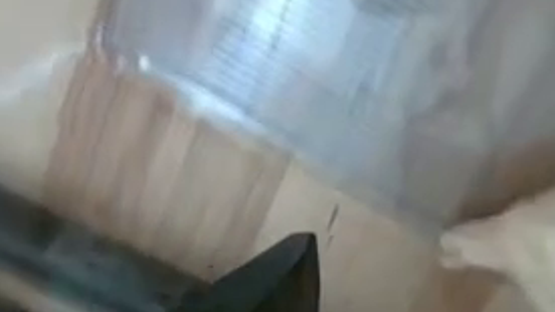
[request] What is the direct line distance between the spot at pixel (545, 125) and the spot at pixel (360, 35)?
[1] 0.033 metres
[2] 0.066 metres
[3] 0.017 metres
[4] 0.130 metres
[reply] 2
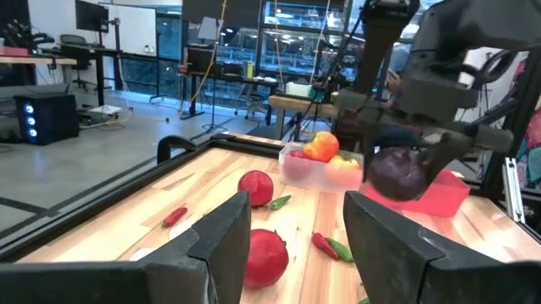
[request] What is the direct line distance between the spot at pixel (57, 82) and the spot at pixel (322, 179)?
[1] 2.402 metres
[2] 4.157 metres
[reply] 2
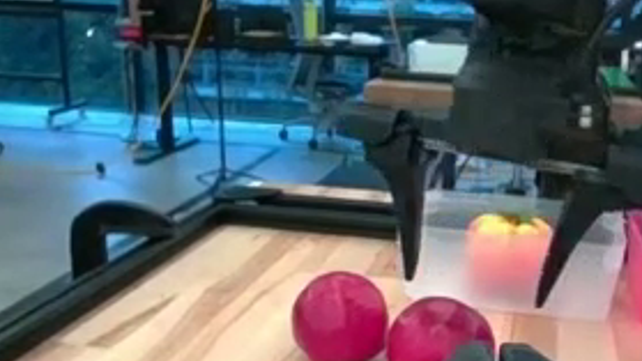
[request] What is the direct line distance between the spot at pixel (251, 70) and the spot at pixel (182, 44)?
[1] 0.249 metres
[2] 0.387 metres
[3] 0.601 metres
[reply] 3
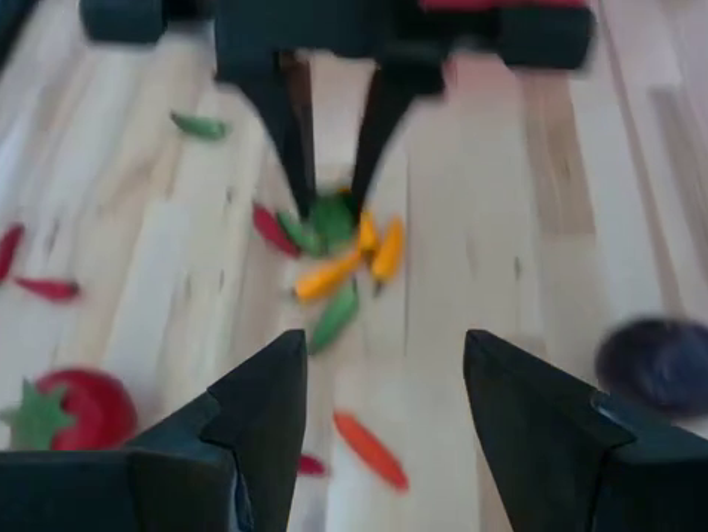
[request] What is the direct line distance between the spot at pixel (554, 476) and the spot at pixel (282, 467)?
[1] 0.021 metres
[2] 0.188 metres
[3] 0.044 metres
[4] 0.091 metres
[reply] 3
